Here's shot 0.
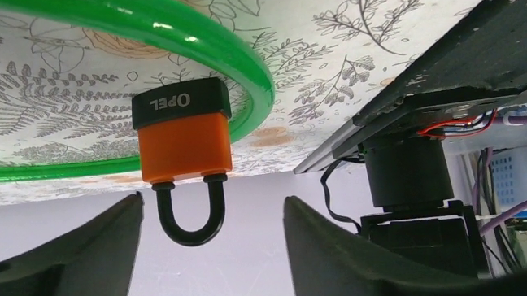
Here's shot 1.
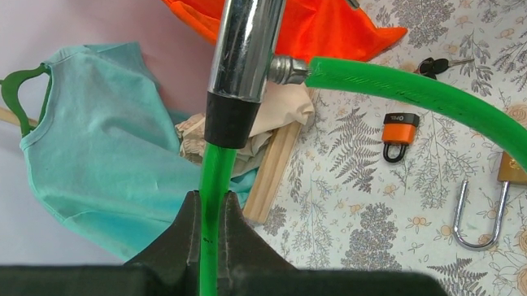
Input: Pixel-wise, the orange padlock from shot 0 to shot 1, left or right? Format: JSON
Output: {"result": "right"}
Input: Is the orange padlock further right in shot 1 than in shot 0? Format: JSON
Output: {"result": "yes"}
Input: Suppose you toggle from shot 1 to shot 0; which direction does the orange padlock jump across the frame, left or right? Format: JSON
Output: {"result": "left"}
